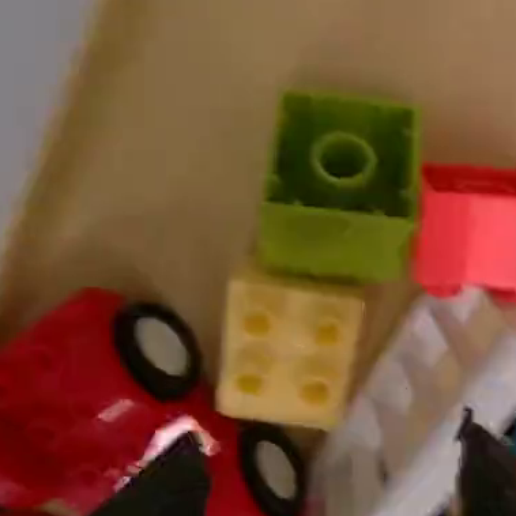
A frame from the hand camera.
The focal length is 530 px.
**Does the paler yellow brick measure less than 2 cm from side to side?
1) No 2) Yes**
1) No

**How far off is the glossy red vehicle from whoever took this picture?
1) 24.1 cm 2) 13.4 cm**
2) 13.4 cm

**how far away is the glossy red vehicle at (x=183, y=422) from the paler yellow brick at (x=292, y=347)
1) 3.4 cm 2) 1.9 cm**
1) 3.4 cm

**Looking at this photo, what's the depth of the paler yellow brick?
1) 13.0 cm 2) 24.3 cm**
1) 13.0 cm

